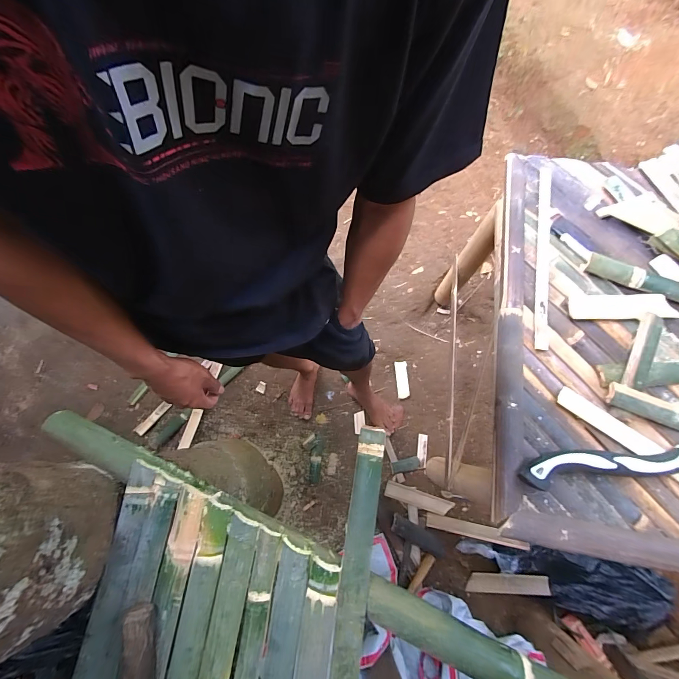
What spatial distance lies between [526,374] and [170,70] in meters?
0.636

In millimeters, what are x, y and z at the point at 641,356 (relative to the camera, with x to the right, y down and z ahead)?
(529, 31, 565)

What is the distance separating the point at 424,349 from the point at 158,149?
120.4 centimetres

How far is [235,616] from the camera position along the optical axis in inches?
16.35

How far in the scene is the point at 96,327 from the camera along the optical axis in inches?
13.38

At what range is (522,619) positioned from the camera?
966 millimetres

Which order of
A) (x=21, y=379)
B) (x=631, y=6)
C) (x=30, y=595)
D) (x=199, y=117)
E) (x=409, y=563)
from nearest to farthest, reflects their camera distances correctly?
(x=199, y=117), (x=30, y=595), (x=409, y=563), (x=21, y=379), (x=631, y=6)

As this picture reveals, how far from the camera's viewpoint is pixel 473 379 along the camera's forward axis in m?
1.214

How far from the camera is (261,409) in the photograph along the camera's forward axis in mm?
1200

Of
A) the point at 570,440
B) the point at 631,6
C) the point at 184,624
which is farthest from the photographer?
the point at 631,6

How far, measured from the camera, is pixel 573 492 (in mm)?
536

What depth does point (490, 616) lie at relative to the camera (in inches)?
38.43

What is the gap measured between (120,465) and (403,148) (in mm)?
561

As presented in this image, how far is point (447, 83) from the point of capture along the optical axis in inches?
10.01

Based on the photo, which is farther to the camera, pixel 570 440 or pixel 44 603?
pixel 570 440

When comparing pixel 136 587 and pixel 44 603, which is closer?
pixel 44 603

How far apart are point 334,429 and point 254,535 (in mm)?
761

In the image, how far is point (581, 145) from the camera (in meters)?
1.630

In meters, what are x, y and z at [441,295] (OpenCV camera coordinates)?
(0.419, -0.176, 1.334)

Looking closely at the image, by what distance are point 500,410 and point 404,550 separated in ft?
2.387

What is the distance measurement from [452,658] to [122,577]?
446 mm

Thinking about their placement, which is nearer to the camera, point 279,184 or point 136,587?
point 279,184

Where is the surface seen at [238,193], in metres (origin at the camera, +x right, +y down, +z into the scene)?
(-0.083, -0.119, 0.267)
